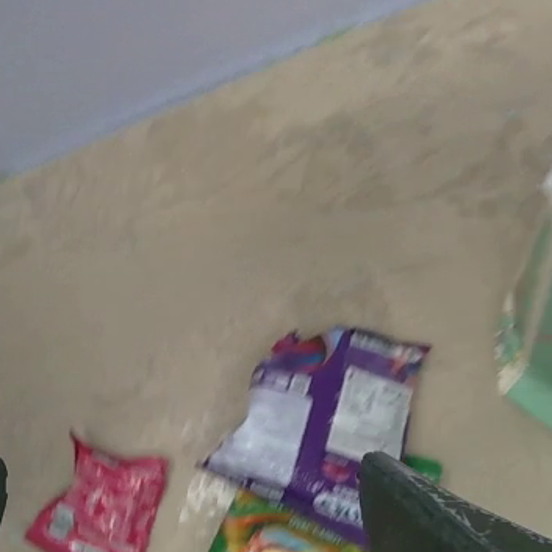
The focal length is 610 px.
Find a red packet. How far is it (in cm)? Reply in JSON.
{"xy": [93, 527], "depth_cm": 45.4}
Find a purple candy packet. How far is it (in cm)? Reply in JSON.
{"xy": [329, 402], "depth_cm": 41.6}
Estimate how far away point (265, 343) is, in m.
0.48
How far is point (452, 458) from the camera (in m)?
0.43
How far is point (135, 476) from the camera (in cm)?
45.3
